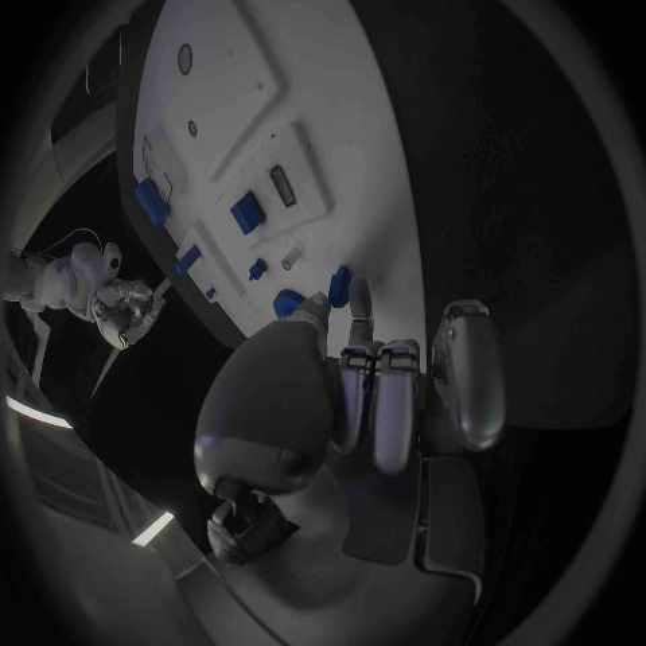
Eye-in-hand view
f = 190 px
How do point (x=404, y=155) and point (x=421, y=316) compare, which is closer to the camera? Point (x=404, y=155), I think.
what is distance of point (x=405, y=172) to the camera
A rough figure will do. I'd estimate 0.08 m.
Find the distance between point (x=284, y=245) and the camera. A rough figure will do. About 0.16 m.
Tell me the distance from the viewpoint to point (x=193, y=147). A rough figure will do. Maybe 0.11 m.
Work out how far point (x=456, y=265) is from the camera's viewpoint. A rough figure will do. Looks like 0.10 m.
